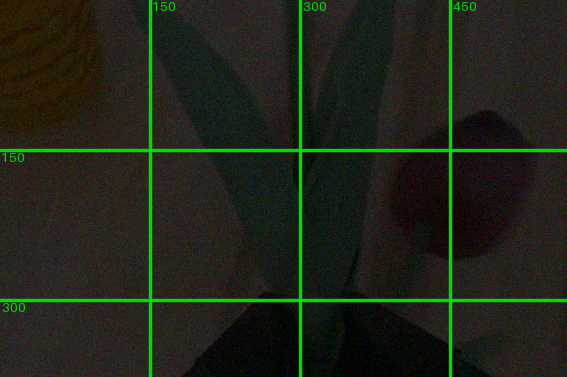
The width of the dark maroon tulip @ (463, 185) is 34 mm.
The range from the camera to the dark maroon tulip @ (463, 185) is 139 mm.
